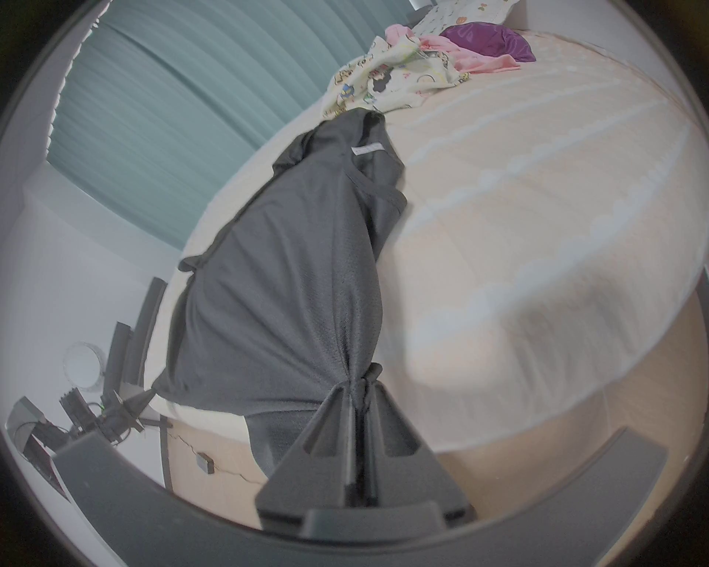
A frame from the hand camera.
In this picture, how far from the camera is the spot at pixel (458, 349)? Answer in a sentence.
In this image, the depth of the spot at pixel (458, 349) is roughly 8.7 centimeters.
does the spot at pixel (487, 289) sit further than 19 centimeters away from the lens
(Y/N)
N
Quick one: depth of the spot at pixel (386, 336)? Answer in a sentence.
Along the camera's viewing axis, the spot at pixel (386, 336) is 11.0 centimeters out.
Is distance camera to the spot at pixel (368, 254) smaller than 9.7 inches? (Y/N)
Y
